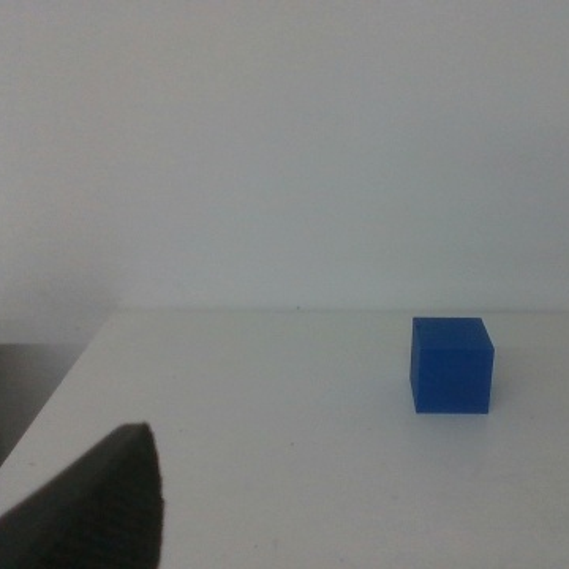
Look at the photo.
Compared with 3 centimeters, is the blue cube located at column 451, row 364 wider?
yes
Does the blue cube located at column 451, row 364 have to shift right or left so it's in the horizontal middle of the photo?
left
